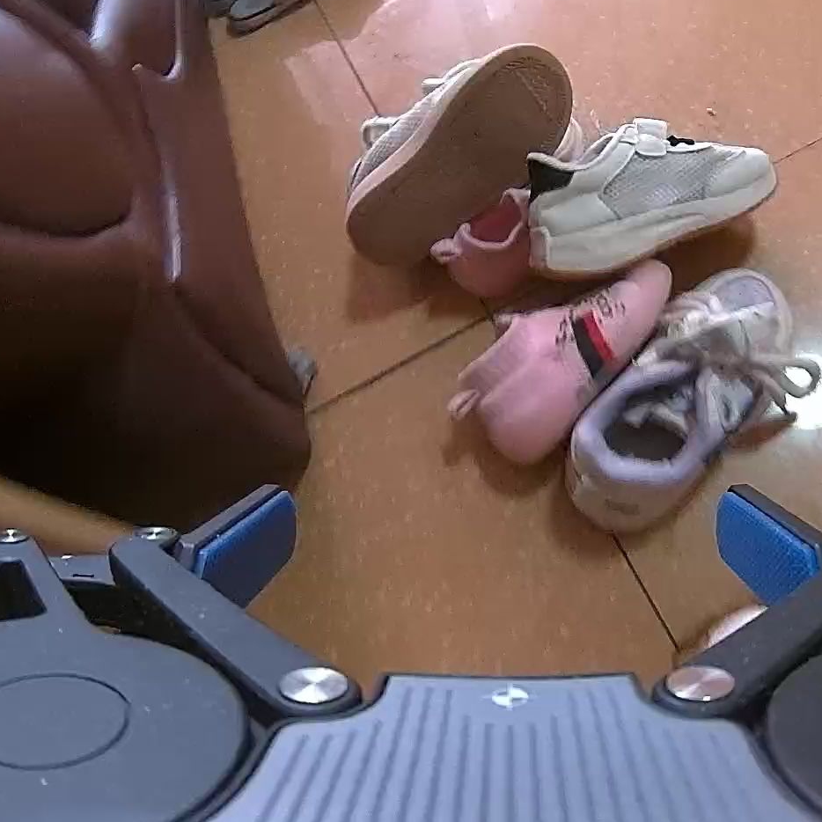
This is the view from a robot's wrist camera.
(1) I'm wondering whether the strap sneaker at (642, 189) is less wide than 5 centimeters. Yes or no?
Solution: no
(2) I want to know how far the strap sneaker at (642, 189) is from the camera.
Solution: around 33.8 centimeters
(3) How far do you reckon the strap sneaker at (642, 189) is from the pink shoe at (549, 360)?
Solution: around 10.3 centimeters
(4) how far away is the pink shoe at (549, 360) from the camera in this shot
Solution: around 32.7 centimeters
